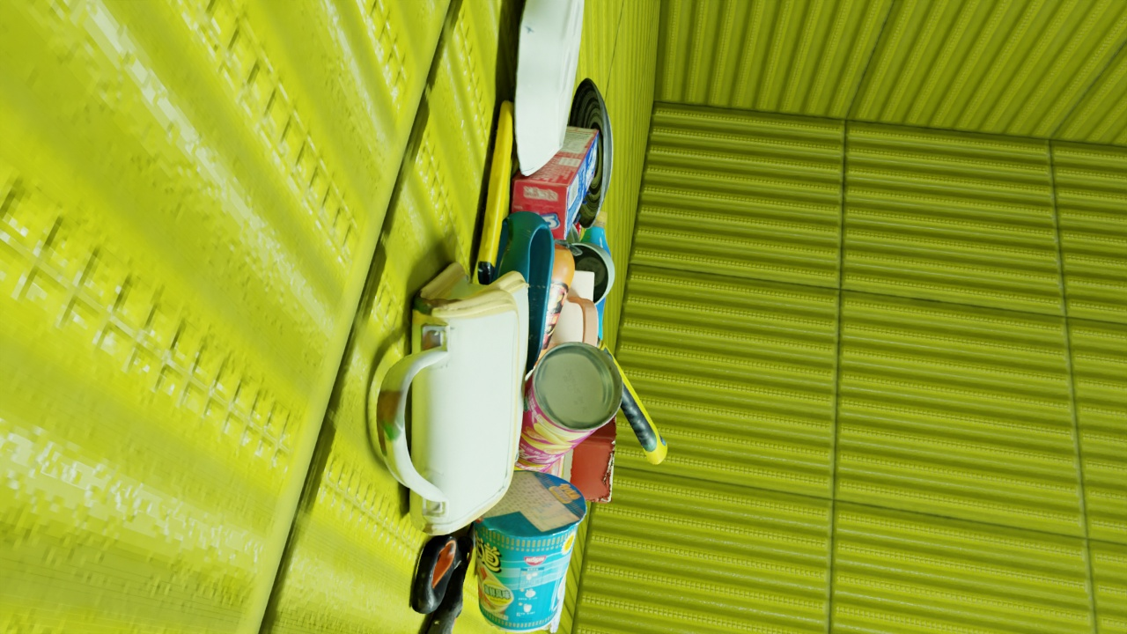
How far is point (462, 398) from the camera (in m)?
0.491
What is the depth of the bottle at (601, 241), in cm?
125.4
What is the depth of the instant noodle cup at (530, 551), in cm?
68.8
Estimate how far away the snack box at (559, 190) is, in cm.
82.3
